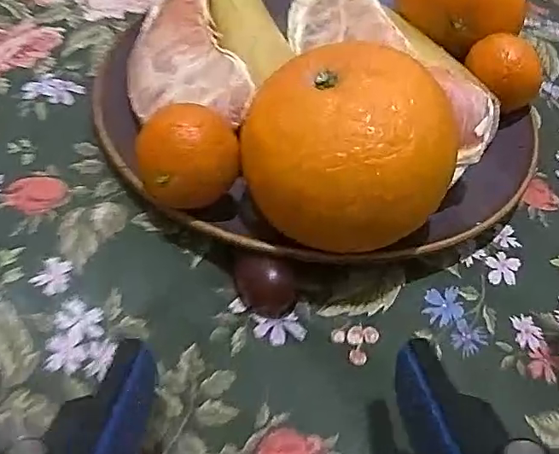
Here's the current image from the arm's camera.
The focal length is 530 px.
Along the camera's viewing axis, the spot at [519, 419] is 0.15 m out.
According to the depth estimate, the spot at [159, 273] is 0.17 m from the camera.
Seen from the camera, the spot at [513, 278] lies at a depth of 0.18 m.
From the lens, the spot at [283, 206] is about 0.14 m away.
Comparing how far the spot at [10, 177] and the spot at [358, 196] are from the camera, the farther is the spot at [10, 177].
